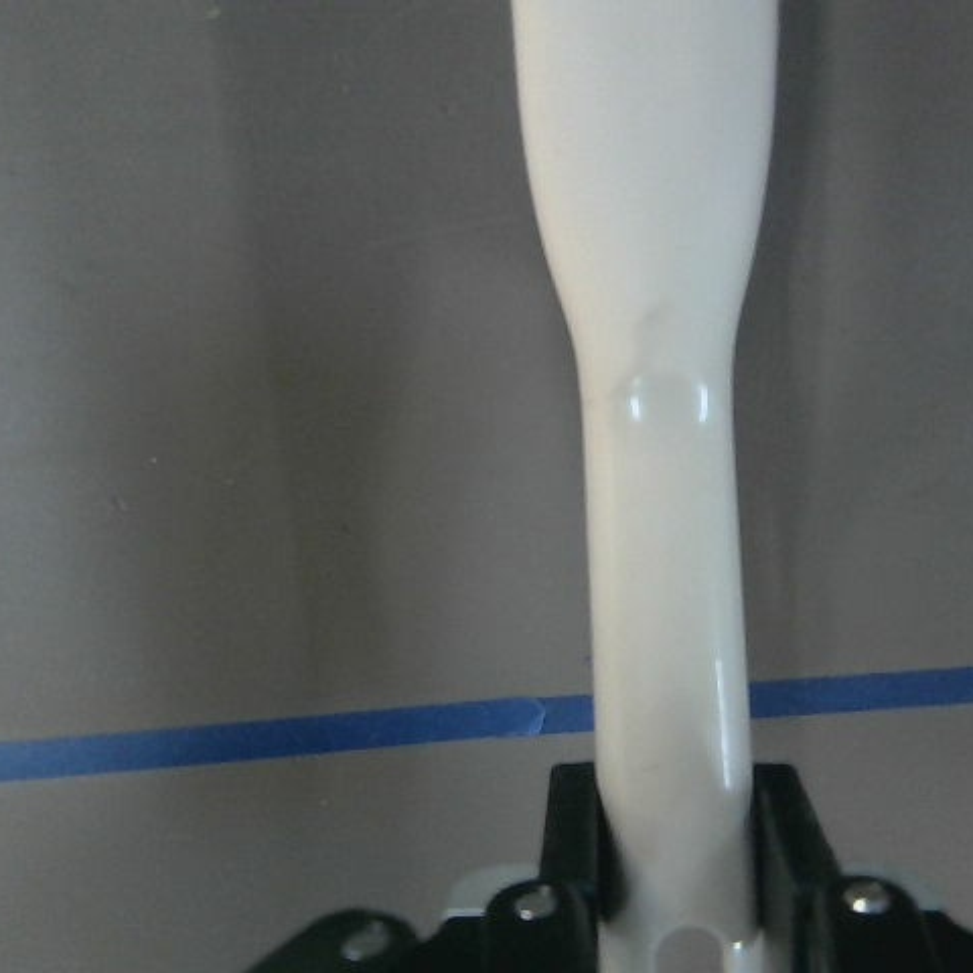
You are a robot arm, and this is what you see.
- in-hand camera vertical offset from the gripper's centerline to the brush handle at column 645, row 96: up 11.9 cm
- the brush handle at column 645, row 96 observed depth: 14.4 cm
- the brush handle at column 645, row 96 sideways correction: left 0.5 cm
